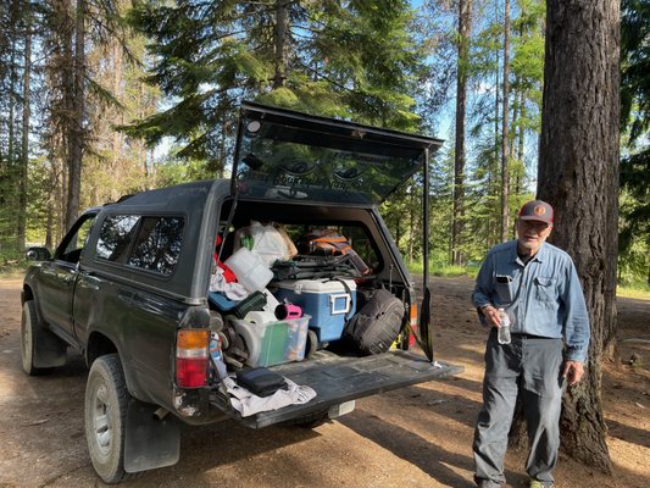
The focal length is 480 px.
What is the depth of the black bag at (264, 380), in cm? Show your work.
Endpoints: (236, 382), (286, 382)
Physical span ≈ 27.7 cm
Apparent span = 286 - 236 = 50 px
Depth = focal length * physical span / apparent span = 480 * 27.7 / 50 = 265.9 cm
